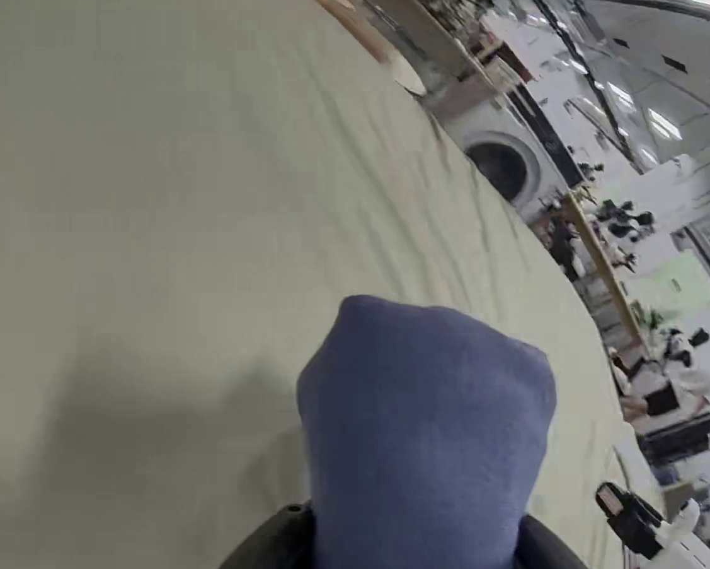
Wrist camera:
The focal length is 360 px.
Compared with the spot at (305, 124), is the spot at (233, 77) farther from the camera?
no

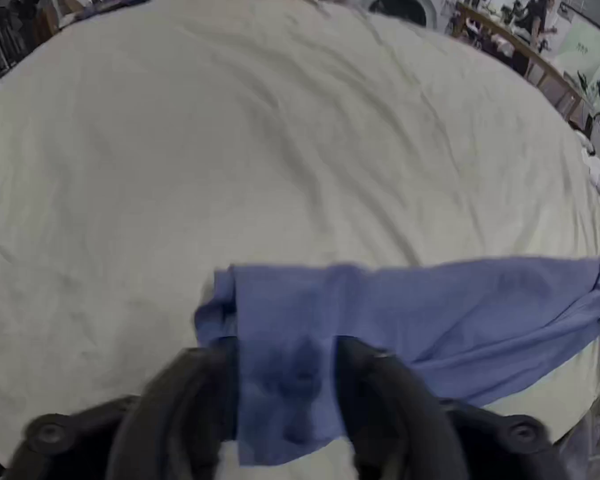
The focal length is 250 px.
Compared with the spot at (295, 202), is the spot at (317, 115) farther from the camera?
yes

